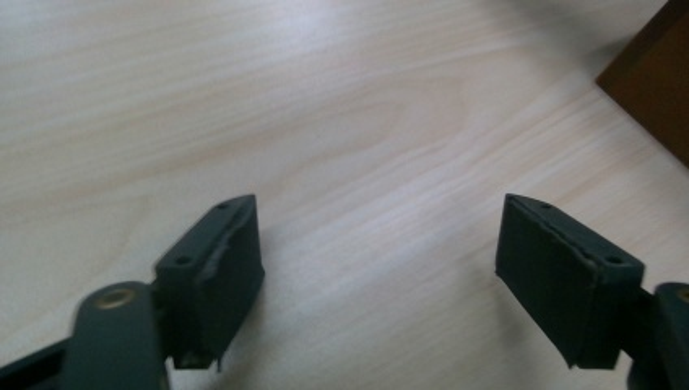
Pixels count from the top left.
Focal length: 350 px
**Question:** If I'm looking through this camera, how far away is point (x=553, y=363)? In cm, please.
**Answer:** 10.3 cm

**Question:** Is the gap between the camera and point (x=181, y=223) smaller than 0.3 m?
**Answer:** yes

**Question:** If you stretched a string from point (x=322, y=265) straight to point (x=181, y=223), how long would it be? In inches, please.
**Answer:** 1.9 in

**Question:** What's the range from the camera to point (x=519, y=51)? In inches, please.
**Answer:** 6.6 in

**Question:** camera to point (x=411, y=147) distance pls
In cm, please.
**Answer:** 13.5 cm

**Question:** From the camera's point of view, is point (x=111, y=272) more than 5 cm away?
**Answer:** yes

